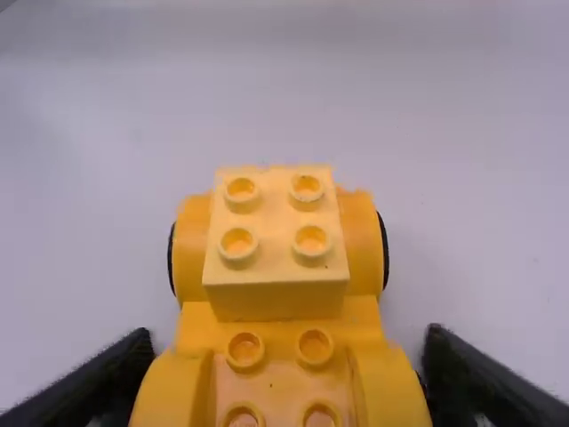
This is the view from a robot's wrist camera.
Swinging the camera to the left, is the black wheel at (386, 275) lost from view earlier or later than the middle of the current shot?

earlier

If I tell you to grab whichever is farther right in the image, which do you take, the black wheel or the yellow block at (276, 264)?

the black wheel

